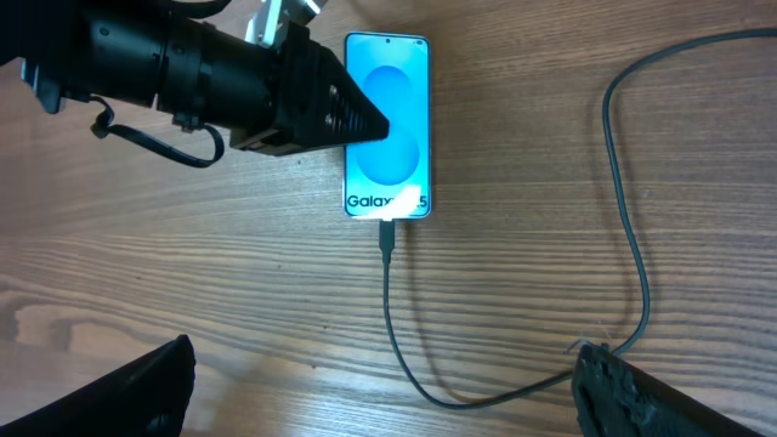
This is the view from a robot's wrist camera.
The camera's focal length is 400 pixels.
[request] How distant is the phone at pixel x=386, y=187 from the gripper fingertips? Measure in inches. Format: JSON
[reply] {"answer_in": 9.0}
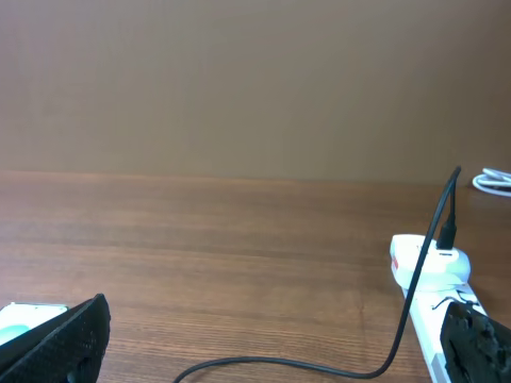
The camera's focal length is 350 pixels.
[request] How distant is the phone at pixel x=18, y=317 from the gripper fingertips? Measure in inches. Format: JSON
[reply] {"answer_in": 13.6}
